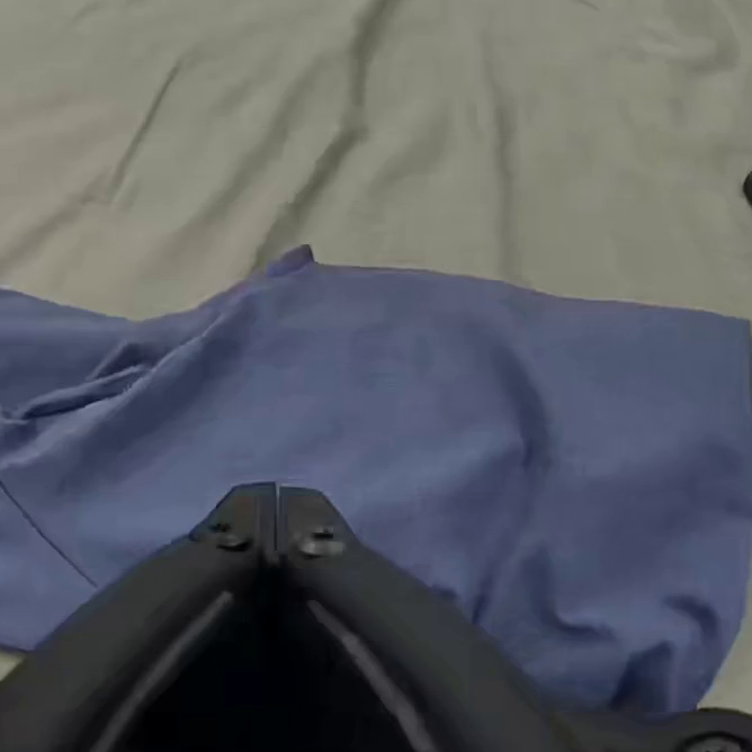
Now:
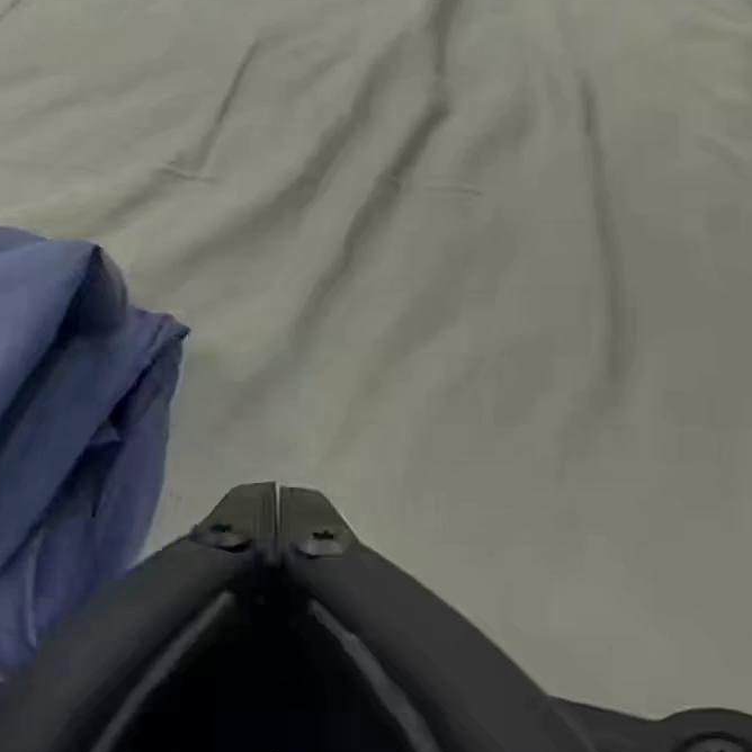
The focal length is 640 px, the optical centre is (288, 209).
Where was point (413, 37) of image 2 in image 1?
[335, 59]
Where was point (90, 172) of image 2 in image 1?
[10, 194]
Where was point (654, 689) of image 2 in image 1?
hidden
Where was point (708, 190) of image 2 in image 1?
[620, 217]
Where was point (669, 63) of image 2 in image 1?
[592, 86]
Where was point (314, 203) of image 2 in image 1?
[222, 228]
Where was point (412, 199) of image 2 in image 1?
[318, 226]
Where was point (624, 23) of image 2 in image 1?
[550, 44]
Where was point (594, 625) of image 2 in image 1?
hidden
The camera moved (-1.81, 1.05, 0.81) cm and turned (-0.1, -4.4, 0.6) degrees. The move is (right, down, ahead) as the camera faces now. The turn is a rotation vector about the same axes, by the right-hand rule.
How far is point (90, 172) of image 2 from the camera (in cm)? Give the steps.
Same point in image 1: (10, 194)
Lens distortion: too large to triangulate
Estimated depth ≈ 28.0 cm
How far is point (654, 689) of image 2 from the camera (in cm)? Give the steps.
Same point in image 1: hidden, so can't triangulate
Estimated depth ≈ 12.3 cm
